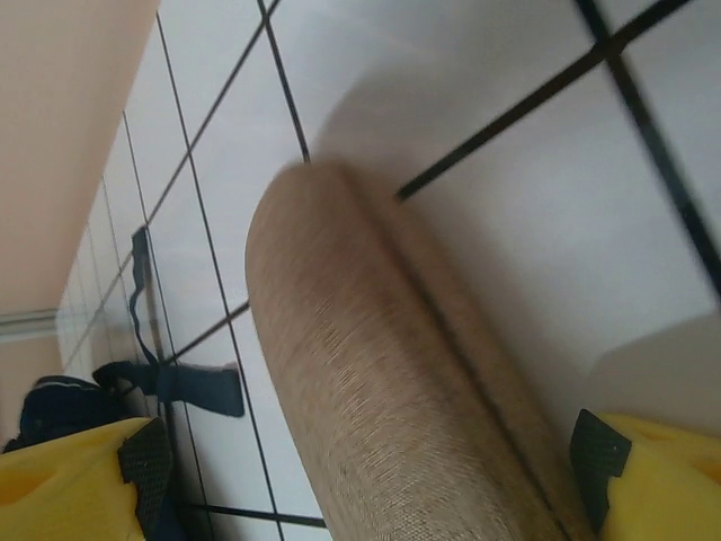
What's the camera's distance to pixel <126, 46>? I'd estimate 31.3 centimetres.
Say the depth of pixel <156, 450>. Maybe 8.8 centimetres.
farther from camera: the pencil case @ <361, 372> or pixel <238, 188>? Pixel <238, 188> sits farther back.
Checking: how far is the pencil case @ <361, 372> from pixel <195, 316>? I'd say 19.0 centimetres.
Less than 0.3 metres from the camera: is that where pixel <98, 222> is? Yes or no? No
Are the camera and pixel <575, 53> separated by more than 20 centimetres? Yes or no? No
